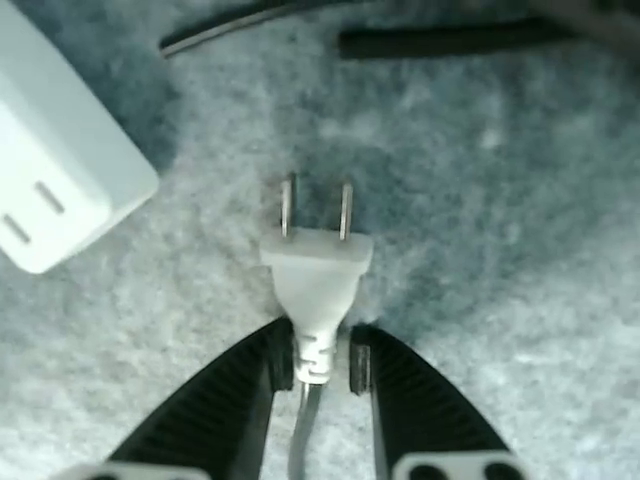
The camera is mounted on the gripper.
Measured from the camera, is the white socket block seen at x=54, y=191 farther than the spot at x=271, y=278? True or false?
false
Depth of the prongs seen at x=287, y=206 from the viewer?
9.9 cm
does the spot at x=459, y=189 exceed 20 cm in distance from the camera
True or false?
false
What's the range from the camera to the spot at x=121, y=263?
11.0 cm
The spot at x=37, y=183 — depth?
8.3 cm
distance from the spot at x=121, y=263 to the white socket block seen at x=54, y=191?
3.0 cm
Distance between the spot at x=81, y=213 and the spot at x=294, y=149 please
4.2 cm
Tell me the distance from the viewpoint to the spot at x=463, y=150.
9.0 cm
